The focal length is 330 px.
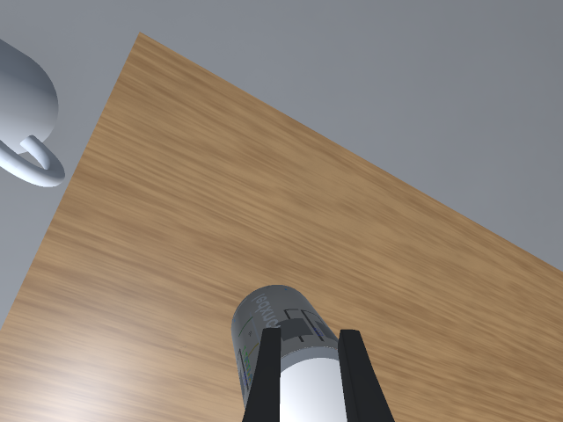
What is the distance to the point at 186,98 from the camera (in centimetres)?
25.3

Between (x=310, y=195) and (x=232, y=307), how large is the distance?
0.118m

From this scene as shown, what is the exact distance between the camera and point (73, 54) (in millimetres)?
232

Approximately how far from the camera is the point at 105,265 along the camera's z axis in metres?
0.256

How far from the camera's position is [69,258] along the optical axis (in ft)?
0.817

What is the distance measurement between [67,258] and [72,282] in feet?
0.064

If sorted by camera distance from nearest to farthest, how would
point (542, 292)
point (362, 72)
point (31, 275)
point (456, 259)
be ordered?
point (31, 275), point (362, 72), point (456, 259), point (542, 292)

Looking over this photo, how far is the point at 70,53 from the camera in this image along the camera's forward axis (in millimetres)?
232

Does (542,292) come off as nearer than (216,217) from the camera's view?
No

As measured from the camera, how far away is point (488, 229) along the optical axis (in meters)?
0.337

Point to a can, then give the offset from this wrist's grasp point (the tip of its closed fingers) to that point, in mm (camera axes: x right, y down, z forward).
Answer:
(300, 353), offset (1, 38, 75)

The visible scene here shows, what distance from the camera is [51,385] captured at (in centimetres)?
25.8

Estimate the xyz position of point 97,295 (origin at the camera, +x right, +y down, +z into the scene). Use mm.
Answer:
(-143, 66, 257)

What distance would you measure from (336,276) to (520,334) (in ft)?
0.777

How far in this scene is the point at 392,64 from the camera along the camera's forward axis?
0.949 feet

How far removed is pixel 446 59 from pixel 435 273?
203mm

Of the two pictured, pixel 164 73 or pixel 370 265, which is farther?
pixel 370 265

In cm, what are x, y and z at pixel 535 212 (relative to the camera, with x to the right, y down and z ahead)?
(26.8, 0.1, 34.9)
